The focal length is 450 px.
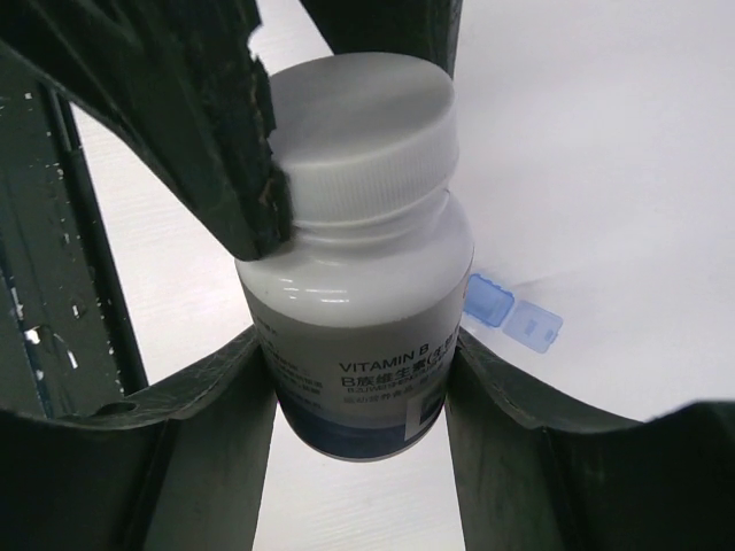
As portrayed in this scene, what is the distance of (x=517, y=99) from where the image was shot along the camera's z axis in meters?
0.337

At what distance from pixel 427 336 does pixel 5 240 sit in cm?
37.0

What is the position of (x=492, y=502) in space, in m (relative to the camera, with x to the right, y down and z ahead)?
(0.023, 0.042, 0.082)

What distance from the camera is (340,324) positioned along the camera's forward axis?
7.9 cm

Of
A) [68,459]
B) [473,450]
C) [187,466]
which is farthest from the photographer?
[473,450]

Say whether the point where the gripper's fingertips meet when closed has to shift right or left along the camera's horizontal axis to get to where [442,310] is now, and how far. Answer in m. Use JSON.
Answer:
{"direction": "right", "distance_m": 0.017}

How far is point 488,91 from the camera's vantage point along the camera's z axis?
1.100 ft

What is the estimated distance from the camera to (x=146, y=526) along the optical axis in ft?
0.220

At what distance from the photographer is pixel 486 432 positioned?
8.6 centimetres

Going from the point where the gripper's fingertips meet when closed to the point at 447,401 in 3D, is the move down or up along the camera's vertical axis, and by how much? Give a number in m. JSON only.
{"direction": "down", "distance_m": 0.018}

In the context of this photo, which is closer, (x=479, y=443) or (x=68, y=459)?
(x=68, y=459)

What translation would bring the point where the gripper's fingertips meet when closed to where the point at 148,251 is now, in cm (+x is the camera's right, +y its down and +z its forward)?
(-16.2, -3.5, 18.5)

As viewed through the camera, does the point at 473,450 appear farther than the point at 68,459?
Yes

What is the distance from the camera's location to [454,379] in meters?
0.120

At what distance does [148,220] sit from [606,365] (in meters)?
0.370

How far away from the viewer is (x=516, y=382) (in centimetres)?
9.0

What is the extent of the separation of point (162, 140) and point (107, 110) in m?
0.011

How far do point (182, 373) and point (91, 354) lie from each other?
0.971ft

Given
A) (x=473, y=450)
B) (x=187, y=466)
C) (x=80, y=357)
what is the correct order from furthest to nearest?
(x=80, y=357) > (x=473, y=450) > (x=187, y=466)

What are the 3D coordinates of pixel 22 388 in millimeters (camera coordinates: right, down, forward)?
(-261, 85, 334)

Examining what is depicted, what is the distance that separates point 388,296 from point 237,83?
0.041 m

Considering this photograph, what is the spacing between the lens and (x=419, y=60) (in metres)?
0.083

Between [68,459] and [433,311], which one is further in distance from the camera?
[433,311]

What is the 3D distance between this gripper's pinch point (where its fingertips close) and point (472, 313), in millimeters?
196

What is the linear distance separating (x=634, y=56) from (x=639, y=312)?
0.196m

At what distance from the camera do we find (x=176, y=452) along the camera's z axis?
71mm

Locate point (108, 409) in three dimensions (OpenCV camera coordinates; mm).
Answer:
(-45, 23, 77)
